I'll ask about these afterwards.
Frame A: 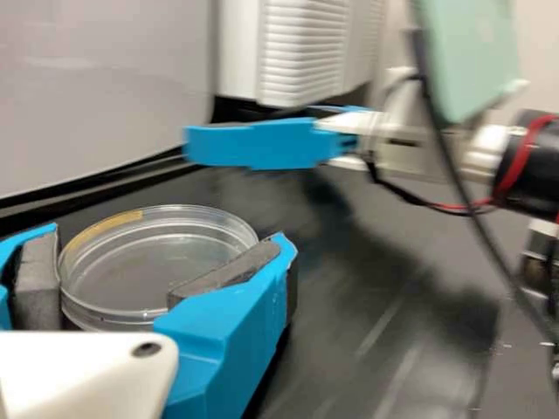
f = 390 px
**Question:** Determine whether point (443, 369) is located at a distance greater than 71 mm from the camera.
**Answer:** Yes

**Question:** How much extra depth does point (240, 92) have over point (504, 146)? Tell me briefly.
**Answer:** About 210 mm.

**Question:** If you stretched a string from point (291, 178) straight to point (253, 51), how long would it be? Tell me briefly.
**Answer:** I'd say 140 mm.

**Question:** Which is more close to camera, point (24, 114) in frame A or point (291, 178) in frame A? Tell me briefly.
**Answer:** Point (24, 114) in frame A sits closer.

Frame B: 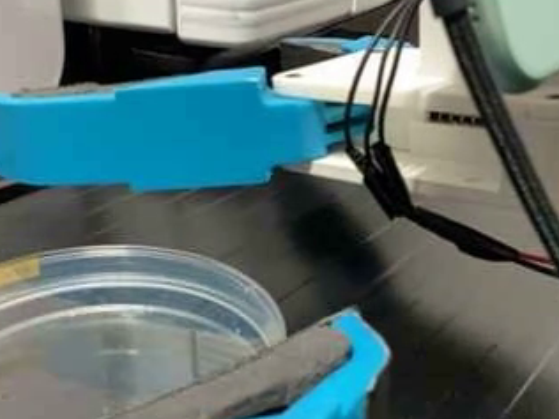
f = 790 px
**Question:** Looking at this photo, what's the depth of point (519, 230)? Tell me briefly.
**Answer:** Roughly 288 mm from the viewpoint.

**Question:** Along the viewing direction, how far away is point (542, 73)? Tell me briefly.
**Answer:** About 129 mm.

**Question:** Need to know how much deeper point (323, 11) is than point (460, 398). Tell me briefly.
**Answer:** It's 233 mm deeper.

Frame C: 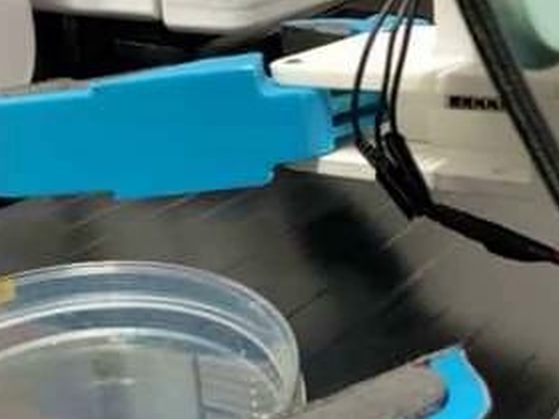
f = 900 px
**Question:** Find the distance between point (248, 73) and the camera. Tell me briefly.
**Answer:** Close to 224 mm.

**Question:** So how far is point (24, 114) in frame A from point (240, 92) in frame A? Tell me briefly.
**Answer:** It's about 211 mm.

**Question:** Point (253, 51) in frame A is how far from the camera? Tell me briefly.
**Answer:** Maybe 382 mm.

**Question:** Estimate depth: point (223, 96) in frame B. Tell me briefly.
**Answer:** Close to 223 mm.

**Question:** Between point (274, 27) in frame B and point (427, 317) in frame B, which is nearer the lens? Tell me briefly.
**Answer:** Looks like point (427, 317) in frame B.

